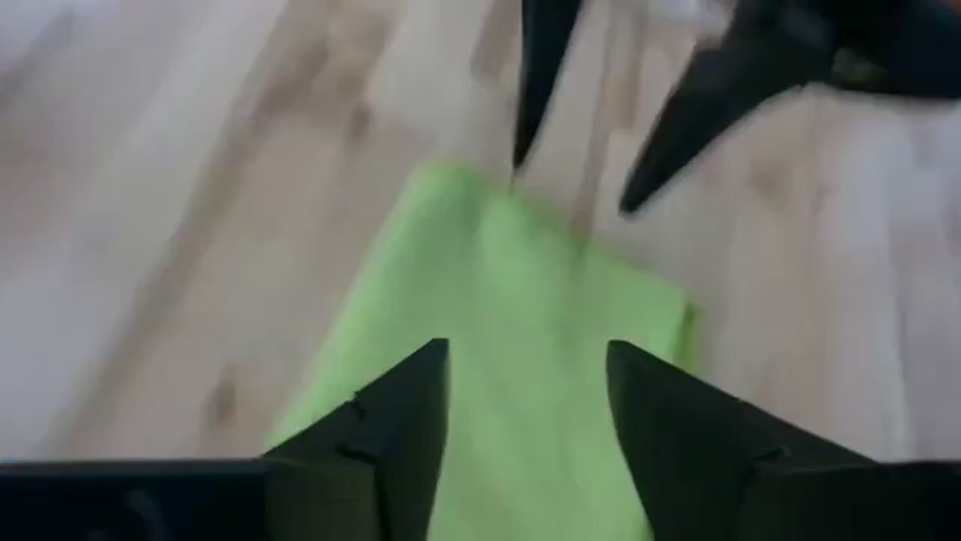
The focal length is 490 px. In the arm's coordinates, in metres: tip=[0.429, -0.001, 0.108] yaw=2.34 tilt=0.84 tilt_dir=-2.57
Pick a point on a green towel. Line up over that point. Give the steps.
Green towel: at (482, 277)
Spot straight below the gripper: (460, 430)
Gap right in the image ≈ 0.008 m
Gap up in the image ≈ 0.066 m
Image right, in the arm's axes = (cos(yaw), sin(yaw)) = (cos(2.34), sin(2.34)) = (-0.696, 0.718)
Image up, in the arm's axes = (-sin(yaw), cos(yaw)) = (-0.718, -0.696)
Move = gap right * image right + gap up * image up = 0.008 * (-0.696, 0.718) + 0.066 * (-0.718, -0.696) = (-0.053, -0.040) m
New position = tip + move = (0.429, -0.001) + (-0.053, -0.040) = (0.376, -0.041) m
Length of the move = sqrt((-0.053)^2 + (-0.040)^2) = 0.066 m
Lined up already (within 0.02 m)? 0.066 >= 0.02, so no
